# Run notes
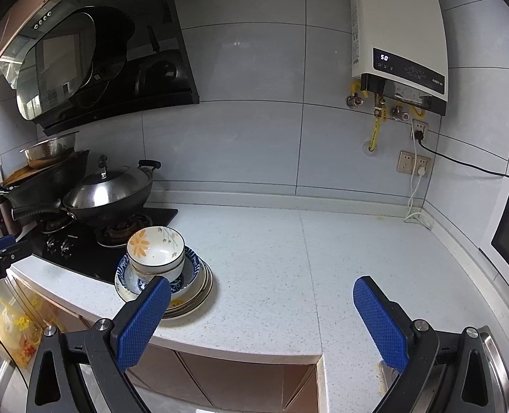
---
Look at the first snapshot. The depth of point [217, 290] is 0.43 m.
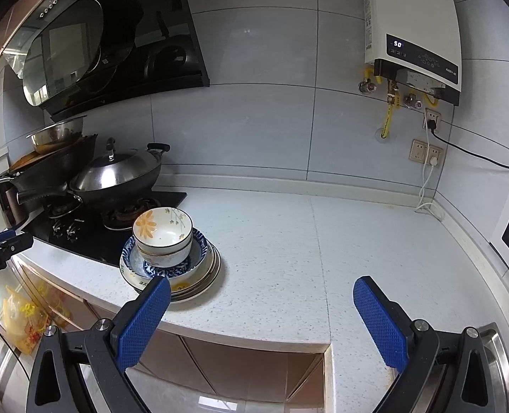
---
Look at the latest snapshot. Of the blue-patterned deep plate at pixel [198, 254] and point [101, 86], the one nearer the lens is the blue-patterned deep plate at pixel [198, 254].
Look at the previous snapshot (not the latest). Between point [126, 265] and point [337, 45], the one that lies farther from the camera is point [337, 45].
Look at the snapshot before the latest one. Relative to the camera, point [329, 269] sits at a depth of 0.49 m.
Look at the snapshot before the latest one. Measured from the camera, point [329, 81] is 0.60 m away.
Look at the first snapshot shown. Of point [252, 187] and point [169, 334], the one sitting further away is point [252, 187].
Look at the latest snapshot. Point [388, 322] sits 0.06 m from the camera.
